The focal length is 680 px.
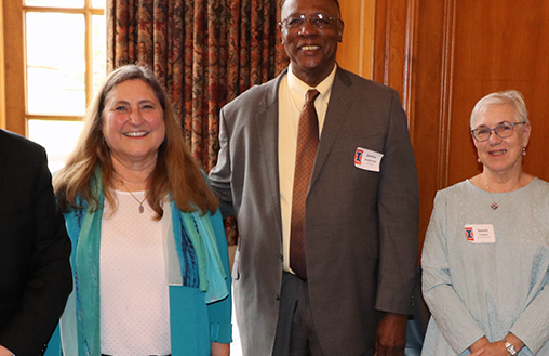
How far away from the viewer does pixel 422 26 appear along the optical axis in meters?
2.84

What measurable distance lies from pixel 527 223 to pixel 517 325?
1.03ft

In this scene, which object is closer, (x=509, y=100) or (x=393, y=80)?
(x=509, y=100)

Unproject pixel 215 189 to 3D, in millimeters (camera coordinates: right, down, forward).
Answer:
(-211, 44, 2453)

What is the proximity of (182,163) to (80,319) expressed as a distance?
51 cm

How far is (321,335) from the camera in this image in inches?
85.4

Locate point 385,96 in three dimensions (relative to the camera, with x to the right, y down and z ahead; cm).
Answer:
(37, -27, 229)

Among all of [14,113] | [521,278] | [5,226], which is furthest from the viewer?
[14,113]

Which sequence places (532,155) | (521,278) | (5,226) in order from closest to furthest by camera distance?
(5,226), (521,278), (532,155)

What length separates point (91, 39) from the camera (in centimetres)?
412

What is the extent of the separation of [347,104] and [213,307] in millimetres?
789

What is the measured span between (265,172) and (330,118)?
274mm

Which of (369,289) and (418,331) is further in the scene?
(418,331)

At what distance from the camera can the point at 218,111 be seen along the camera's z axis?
12.8 feet

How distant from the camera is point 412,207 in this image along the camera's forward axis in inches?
87.4

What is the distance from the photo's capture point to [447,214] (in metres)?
2.18

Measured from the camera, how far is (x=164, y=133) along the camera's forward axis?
1980 mm

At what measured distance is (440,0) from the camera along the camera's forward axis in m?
2.85

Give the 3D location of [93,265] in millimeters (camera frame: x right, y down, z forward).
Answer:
(-476, 231, 1794)

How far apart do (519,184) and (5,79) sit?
3.04 meters

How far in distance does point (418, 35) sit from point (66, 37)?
7.35 feet

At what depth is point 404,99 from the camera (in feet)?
9.36
